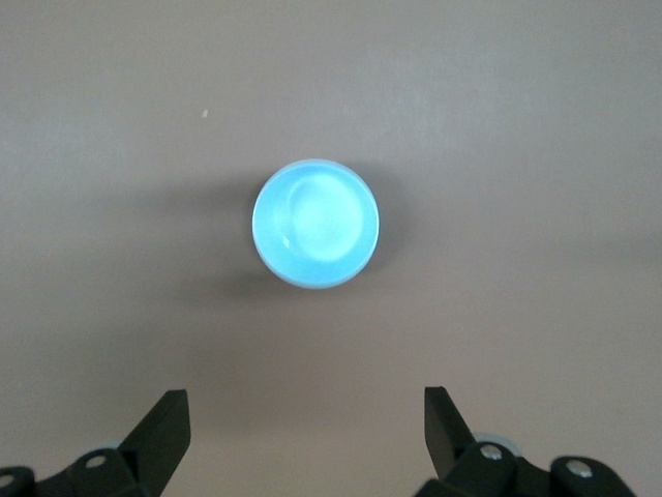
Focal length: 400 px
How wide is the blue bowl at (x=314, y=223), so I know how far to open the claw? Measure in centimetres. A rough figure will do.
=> 13 centimetres
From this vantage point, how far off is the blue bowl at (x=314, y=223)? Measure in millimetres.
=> 424 millimetres
